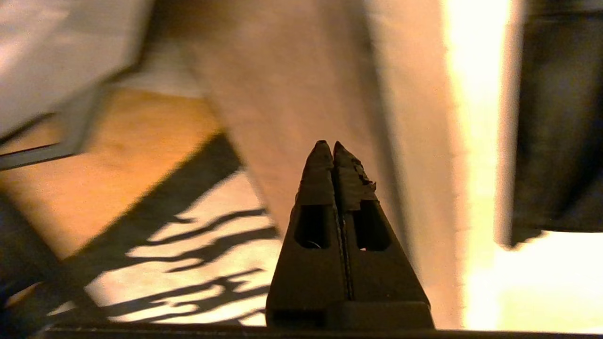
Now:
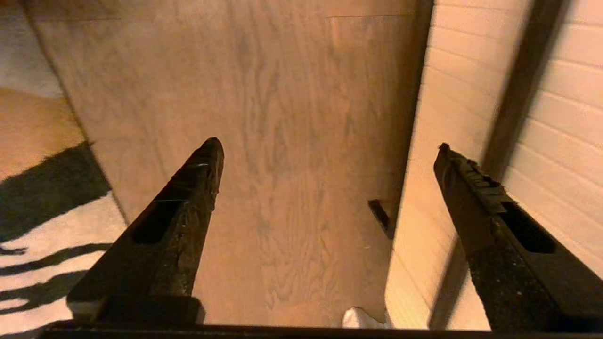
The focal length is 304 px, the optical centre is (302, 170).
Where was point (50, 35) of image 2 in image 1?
[193, 50]
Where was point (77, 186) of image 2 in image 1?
[220, 165]
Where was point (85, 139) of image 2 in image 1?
[223, 126]
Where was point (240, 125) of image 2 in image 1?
[337, 93]
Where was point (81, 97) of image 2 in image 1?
[216, 94]
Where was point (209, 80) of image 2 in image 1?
[307, 58]
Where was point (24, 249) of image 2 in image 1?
[193, 219]
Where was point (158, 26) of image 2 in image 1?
[262, 22]
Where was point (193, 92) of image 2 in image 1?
[295, 72]
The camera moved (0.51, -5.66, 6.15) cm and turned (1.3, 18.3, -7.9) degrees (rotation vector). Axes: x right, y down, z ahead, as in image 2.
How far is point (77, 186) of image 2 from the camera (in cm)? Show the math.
Same point in image 1: (220, 165)
Lens distortion: small
Corrected for the turn = (220, 165) rotated by (-1.3, -18.3, 7.9) degrees = (103, 151)
Parallax in y = 151 - 186 = -35 px
Pixels from centre = 151 - 170 = -19 px
Depth = (focal length * move down - pixels from centre * move ahead) / parallax = (304 * (-5.66) - (-19) * 6.15) / (-35) = (-1720.64 - (-116.85)) / (-35) = -1603.79 / (-35) = 45.8 cm
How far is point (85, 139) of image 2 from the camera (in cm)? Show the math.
Same point in image 1: (223, 126)
Lens distortion: small
Corrected for the turn = (223, 126) rotated by (-1.3, -18.3, 7.9) degrees = (114, 108)
Parallax in y = 108 - 139 = -31 px
Pixels from centre = 108 - 170 = -62 px
Depth = (focal length * move down - pixels from centre * move ahead) / parallax = (304 * (-5.66) - (-62) * 6.15) / (-31) = (-1720.64 - (-381.3)) / (-31) = -1339.34 / (-31) = 43.2 cm
